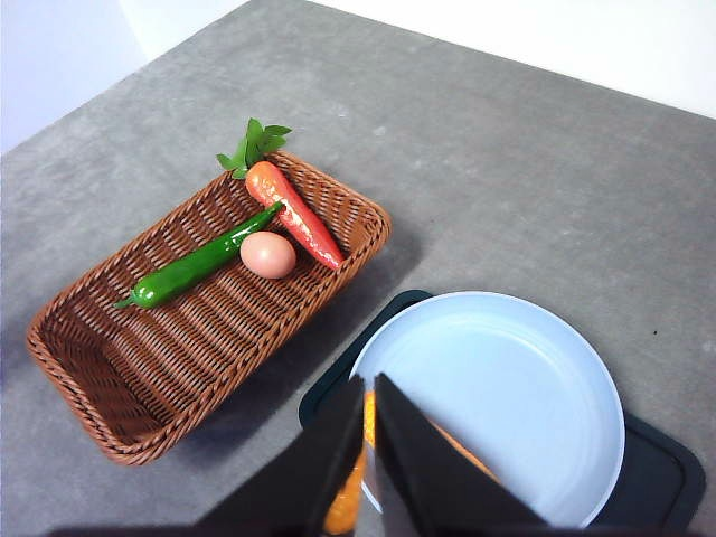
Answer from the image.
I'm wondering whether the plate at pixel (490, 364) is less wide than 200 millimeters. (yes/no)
yes

